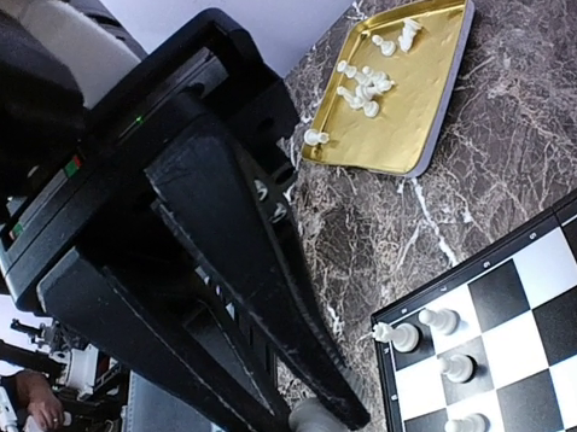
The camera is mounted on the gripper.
Q1. Which is closer to the camera if you compare point (519, 46) and point (222, 185)?
A. point (222, 185) B. point (519, 46)
A1. A.

Q2. Say which is more distant from the camera: point (91, 162) or point (478, 210).
A. point (91, 162) B. point (478, 210)
A2. B.

Q3. How far off is point (222, 185) from point (478, 210)?
A. 31 centimetres B. 14 centimetres C. 21 centimetres
A3. C.

Q4. Camera-wise, point (388, 215) or point (508, 215), which is closer?
A. point (388, 215) B. point (508, 215)
A4. B.

Q5. Tell me if point (281, 298) is beyond 20 centimetres from the camera.
A. No B. Yes
A5. A.

Q6. what is distance between point (388, 215) and point (508, 215)
A. 21 centimetres B. 11 centimetres C. 5 centimetres
A6. B.

